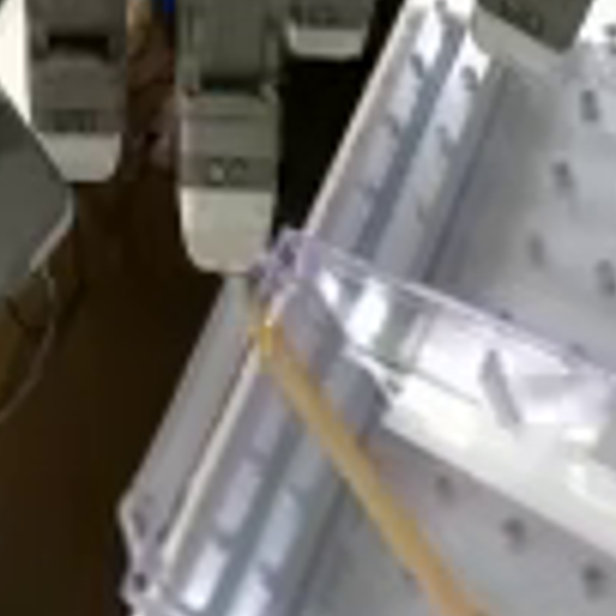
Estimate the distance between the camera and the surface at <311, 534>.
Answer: Maybe 0.32m.
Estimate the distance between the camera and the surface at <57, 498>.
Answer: Maybe 1.39m.
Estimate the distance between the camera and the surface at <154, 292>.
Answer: Maybe 1.46m.
